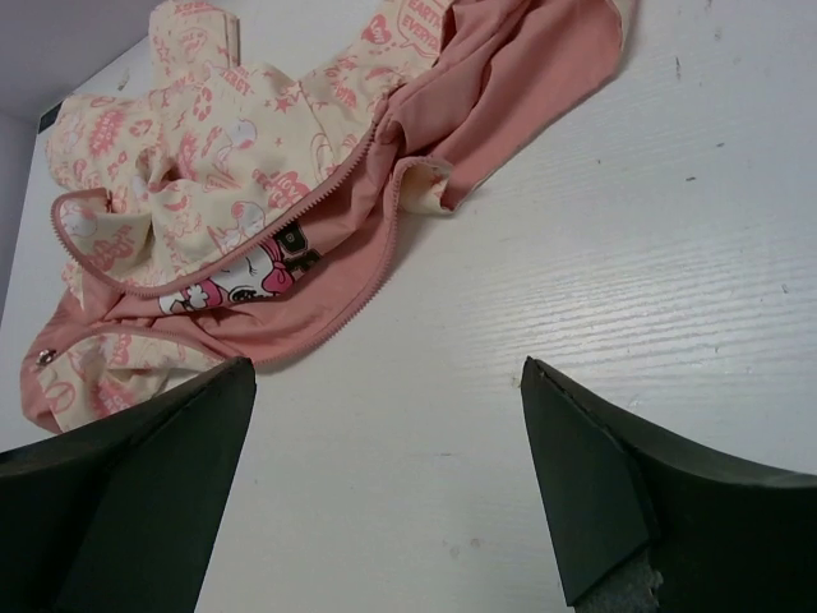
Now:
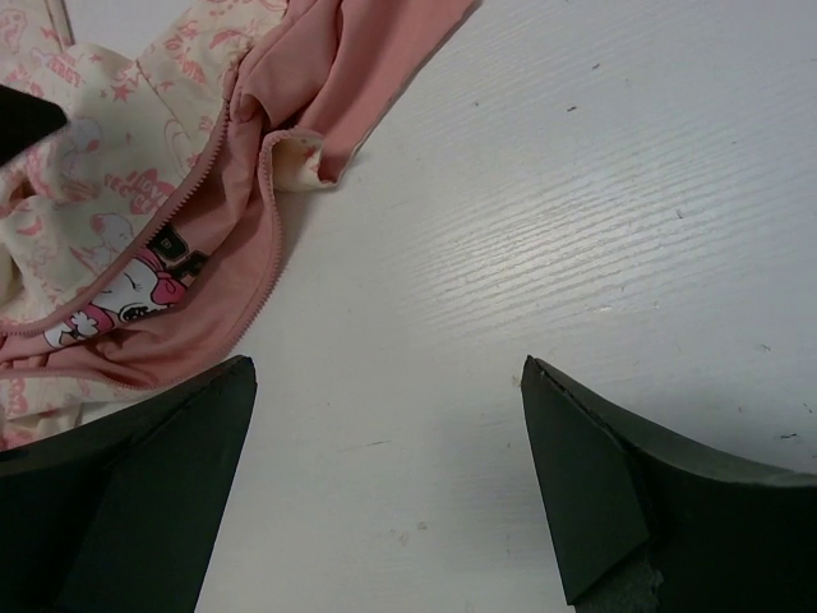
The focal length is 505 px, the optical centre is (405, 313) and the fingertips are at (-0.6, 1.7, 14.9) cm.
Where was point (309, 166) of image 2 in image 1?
[434, 191]
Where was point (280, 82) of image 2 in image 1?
[424, 115]
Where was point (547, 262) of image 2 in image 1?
[644, 313]
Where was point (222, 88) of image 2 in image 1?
[373, 113]
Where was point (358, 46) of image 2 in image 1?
[498, 97]
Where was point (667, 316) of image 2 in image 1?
[758, 382]
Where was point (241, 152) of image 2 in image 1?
[375, 170]
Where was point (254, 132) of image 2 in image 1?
[390, 154]
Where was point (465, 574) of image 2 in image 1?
[508, 598]
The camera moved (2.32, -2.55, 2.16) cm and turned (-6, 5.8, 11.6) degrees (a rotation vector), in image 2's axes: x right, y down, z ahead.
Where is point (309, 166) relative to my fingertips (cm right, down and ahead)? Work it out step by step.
Match in image 1: (434, 191)
Lens distortion: small
Without the rotation = (434, 191) rotated by (6, -5.8, -11.6) degrees = (352, 135)
Shift in x = 352 - 309 = 43 px
Pixels from centre = 352 - 405 = -53 px
Depth = (focal length * move right - pixels from centre * move ahead) / shift = (505 * 2.32 - (-53) * 2.16) / 43 = (1171.6 - (-114.48)) / 43 = 1286.08 / 43 = 29.9 cm
Right of the camera = (x - centre x) * depth / focal length = (309 - 405) * 29.9 / 505 = -5.7 cm
Down from the camera = (y - centre y) * depth / focal length = (166 - 313) * 29.9 / 505 = -8.7 cm
From the fingertips = (right, down, depth) - fingertips = (-5.7, -8.7, 29.9) - (-0.6, 1.7, 14.9) = (-5.1, -10.4, 15.0) cm
Between the fingers? no
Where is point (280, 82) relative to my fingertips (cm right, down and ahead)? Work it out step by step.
Match in image 1: (424, 115)
Lens distortion: small
Without the rotation = (424, 115) rotated by (6, -5.8, -11.6) degrees = (325, 56)
Shift in x = 325 - 280 = 45 px
Pixels from centre = 325 - 405 = -80 px
Depth = (focal length * move right - pixels from centre * move ahead) / shift = (505 * 2.32 - (-80) * 2.16) / 45 = (1171.6 - (-172.8)) / 45 = 1344.4 / 45 = 29.9 cm
Right of the camera: about -7.4 cm
Down from the camera: about -13.8 cm
From the fingertips = (right, down, depth) - fingertips = (-7.4, -13.8, 29.9) - (-0.6, 1.7, 14.9) = (-6.8, -15.5, 15.0) cm
Between the fingers? no
